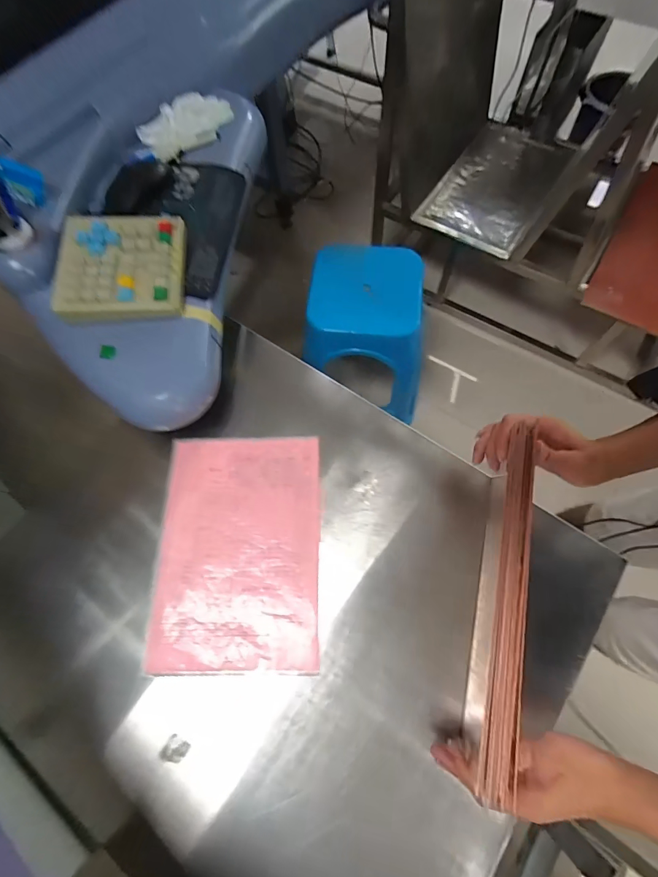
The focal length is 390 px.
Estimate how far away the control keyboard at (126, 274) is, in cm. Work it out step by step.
Opposite edges: (55, 268), (184, 267)
Physical span ≈ 17.7 cm
Apparent span = √((184 − 55)² + (268 − 267)²) = 129 px
Distance = focal length × physical span ÷ apparent span = 390 × 17.7 ÷ 129 = 53.5 cm
